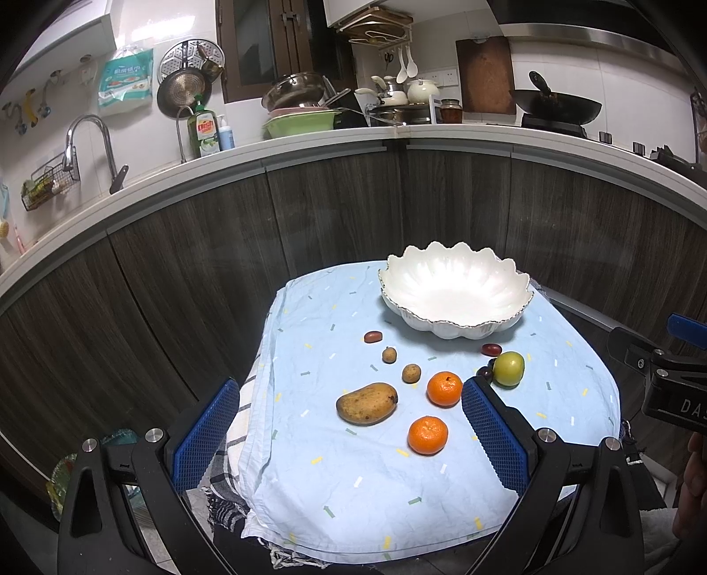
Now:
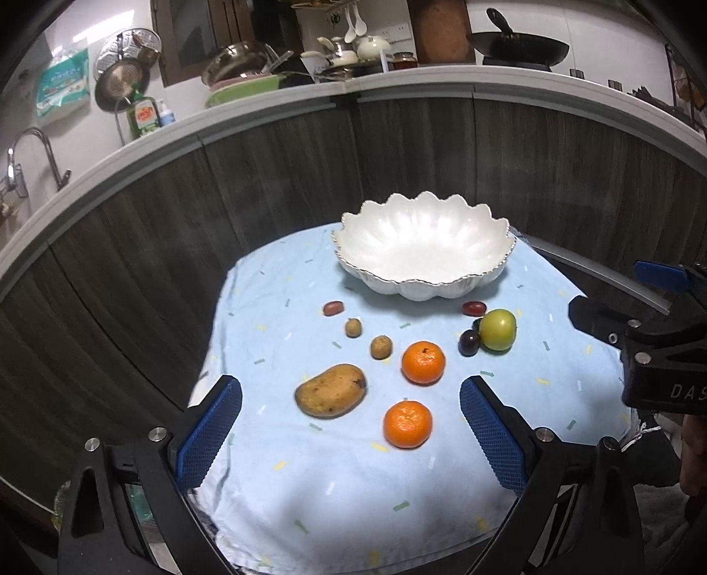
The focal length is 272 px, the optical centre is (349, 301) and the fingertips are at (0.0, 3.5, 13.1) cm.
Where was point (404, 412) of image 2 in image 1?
[427, 424]
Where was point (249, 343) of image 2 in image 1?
[297, 357]
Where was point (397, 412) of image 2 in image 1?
[421, 423]
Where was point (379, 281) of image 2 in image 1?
[416, 319]
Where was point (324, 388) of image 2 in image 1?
[363, 400]
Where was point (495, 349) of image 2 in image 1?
[504, 384]
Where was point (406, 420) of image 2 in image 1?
[428, 430]
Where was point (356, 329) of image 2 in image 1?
[392, 356]
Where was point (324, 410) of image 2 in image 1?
[362, 417]
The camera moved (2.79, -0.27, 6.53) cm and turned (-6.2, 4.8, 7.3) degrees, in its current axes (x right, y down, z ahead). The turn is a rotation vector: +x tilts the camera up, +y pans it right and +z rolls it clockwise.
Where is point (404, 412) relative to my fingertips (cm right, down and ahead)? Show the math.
Match in image 1: (427, 424)
Lens distortion: too large to triangulate
Estimated depth ~ 22.1 cm
Right of the camera ~ 4.8 cm
Down from the camera ~ 9.7 cm
From the fingertips = (right, down, depth) - fingertips = (4.8, 9.7, 22.1) - (0.0, 3.5, 13.1) = (4.8, 6.2, 9.0) cm
Between the fingers? no
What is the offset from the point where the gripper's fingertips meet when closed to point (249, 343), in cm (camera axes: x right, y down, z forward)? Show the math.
Match in image 1: (297, 357)
Lens distortion: too large to triangulate
Estimated depth ~ 35.9 cm
Right of the camera ~ -13.9 cm
Down from the camera ~ 5.8 cm
From the fingertips = (right, down, depth) - fingertips = (-13.9, 5.8, 35.9) - (0.0, 3.5, 13.1) = (-13.9, 2.3, 22.8) cm
Between the fingers? no
